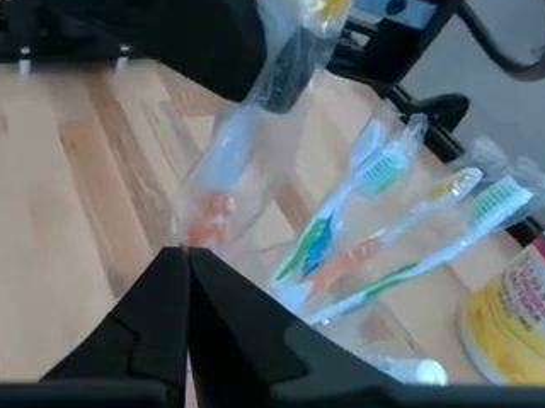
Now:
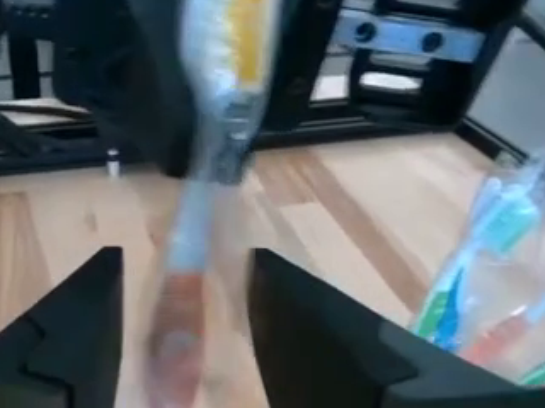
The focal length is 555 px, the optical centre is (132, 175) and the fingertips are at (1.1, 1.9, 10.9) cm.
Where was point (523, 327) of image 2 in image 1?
[378, 247]
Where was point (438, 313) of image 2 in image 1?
[316, 235]
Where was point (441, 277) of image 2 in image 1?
[323, 206]
